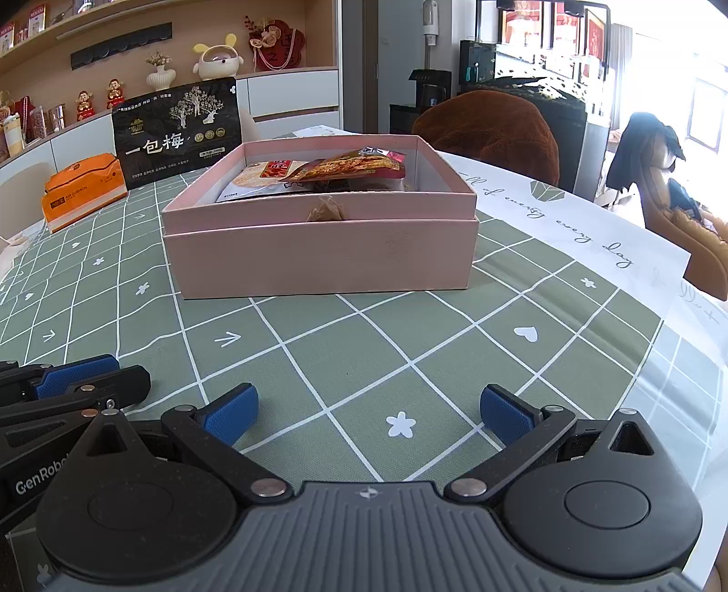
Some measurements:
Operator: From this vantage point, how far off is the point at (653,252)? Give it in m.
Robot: 0.264
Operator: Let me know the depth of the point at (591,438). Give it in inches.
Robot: 2.9
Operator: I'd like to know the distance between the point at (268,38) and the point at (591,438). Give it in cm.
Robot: 179.7
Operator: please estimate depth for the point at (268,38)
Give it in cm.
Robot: 118.2
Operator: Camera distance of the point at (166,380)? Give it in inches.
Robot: 6.3
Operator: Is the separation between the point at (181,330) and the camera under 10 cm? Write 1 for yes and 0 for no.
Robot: 0
